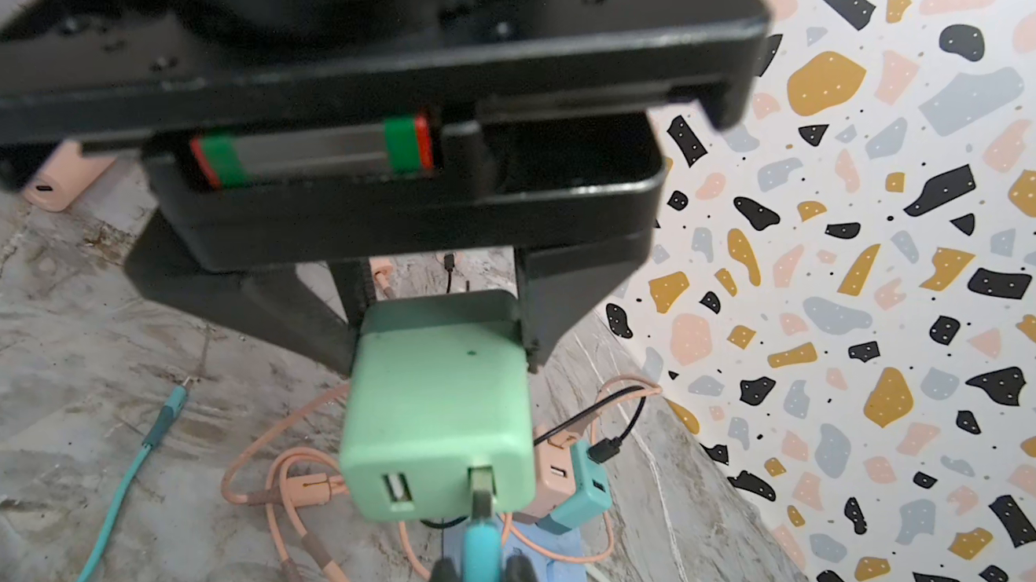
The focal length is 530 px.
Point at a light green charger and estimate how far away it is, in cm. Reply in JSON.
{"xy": [440, 400], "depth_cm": 11.1}
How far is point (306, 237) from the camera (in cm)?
7.6
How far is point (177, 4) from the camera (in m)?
0.068
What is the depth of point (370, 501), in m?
0.113
